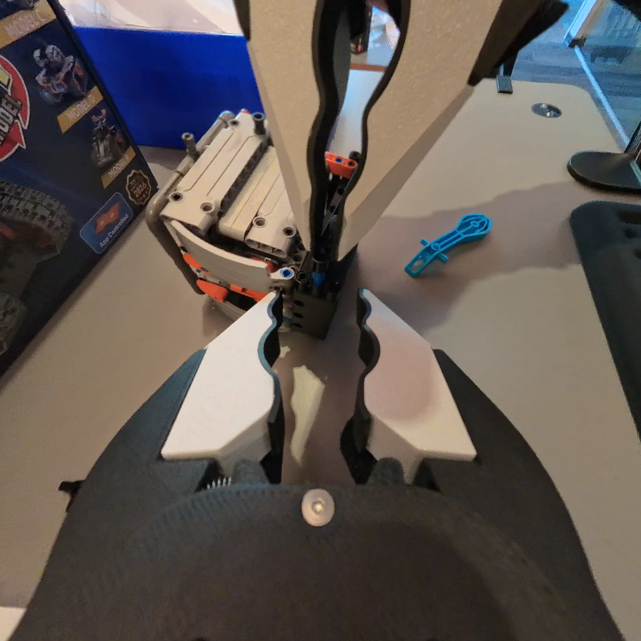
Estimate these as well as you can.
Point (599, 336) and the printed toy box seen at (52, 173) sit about 406 millimetres from each other.
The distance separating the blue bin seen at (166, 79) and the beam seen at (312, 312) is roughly 272 millimetres.
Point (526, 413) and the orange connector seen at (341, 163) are 193 millimetres apart.
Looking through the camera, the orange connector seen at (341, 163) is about 149 millimetres away.
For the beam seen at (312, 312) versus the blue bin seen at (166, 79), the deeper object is the blue bin.
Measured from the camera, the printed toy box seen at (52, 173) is 184 millimetres away.
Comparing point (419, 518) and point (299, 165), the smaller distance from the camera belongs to point (419, 518).
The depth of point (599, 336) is 199 millimetres.
